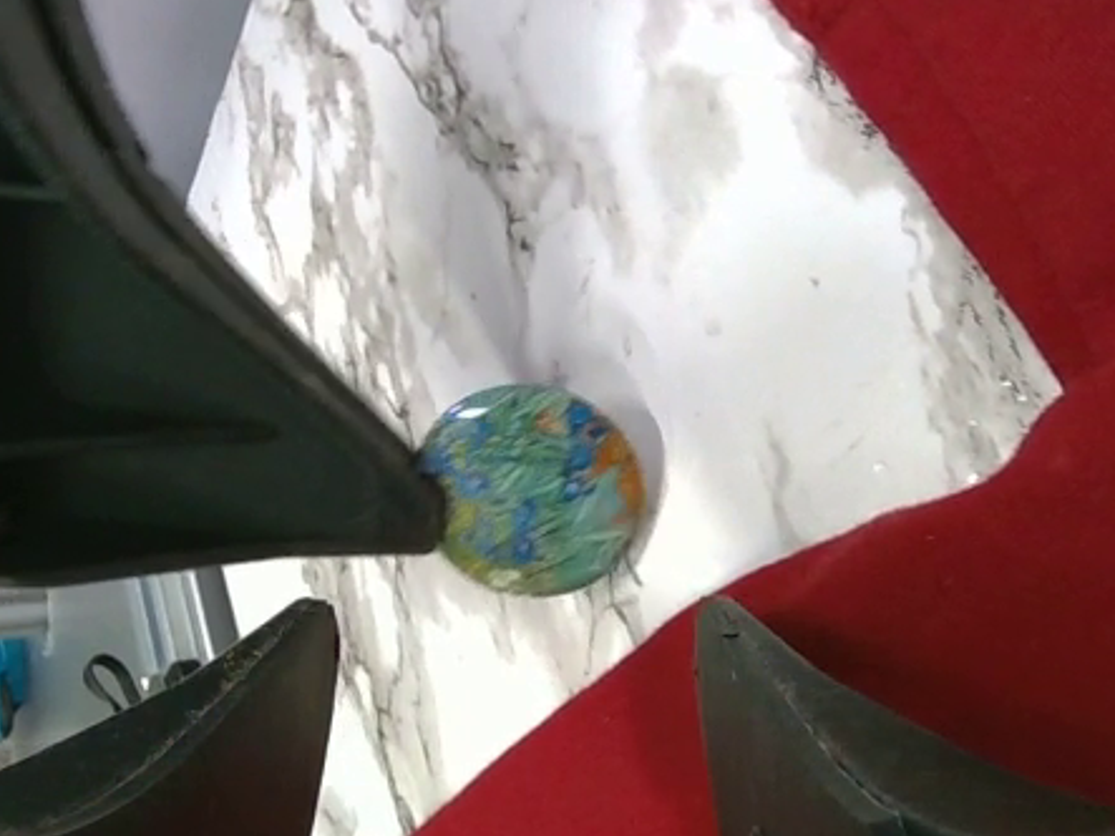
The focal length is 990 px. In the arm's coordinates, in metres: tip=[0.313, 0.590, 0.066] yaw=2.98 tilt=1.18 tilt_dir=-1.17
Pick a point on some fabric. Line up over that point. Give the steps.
Fabric: at (1103, 66)
Where the gripper would land: (699, 602)
Gap right in the picture ≈ 0.073 m
Gap up in the picture ≈ 0.067 m
Picture right, in the arm's axes = (cos(yaw), sin(yaw)) = (cos(2.98), sin(2.98)) = (-0.987, 0.161)
Picture up, in the arm's axes = (-sin(yaw), cos(yaw)) = (-0.161, -0.987)
Move = gap right · picture right + gap up · picture up = 0.073 · (-0.987, 0.161) + 0.067 · (-0.161, -0.987) = (-0.083, -0.054) m
Goal = tip + move = (0.313, 0.590) + (-0.083, -0.054) = (0.230, 0.536) m
Distance to move = √((-0.083)² + (-0.054)²) = 0.099 m
Lined up already (within 0.02 m)? 0.099 ≥ 0.02, so no
